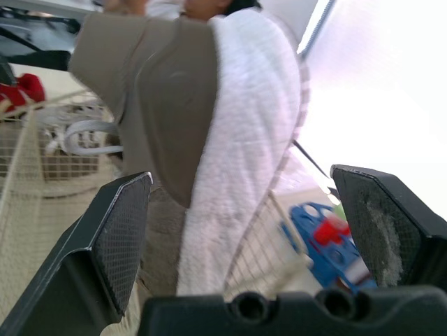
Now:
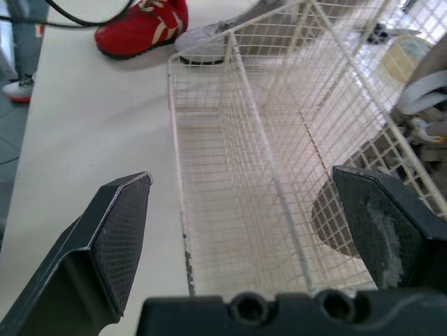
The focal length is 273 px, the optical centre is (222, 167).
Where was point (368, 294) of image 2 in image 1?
on the gripper
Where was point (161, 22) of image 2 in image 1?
[7, 98]
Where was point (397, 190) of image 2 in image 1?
on the gripper
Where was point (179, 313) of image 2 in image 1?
on the gripper
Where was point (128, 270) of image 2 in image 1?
on the gripper
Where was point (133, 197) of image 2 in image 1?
on the gripper
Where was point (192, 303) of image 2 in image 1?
on the gripper
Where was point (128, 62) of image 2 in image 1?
out of view
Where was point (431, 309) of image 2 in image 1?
on the gripper
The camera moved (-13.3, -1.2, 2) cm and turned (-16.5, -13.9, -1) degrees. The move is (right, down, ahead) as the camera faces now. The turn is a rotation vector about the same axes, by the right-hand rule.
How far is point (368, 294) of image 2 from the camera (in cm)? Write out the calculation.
Same point in image 1: it moves with the camera, so can't triangulate
Depth by eye ≈ 4.9 cm
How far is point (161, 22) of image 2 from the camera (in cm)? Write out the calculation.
Same point in image 1: (7, 98)
Lens distortion: small
With the camera's turn undone = (7, 98) rotated by (16.5, 13.9, 1) degrees = (83, 20)
Shift in x = 83 − 161 = -78 px
Pixels from centre = 83 − 222 = -139 px
Depth = (focal length × move right − pixels from centre × move ahead) / shift = (273 × (-13.3) − (-139) × 2) / (-78) = (-3630.9 − (-278)) / (-78) = -3352.9 / (-78) = 43.0 cm
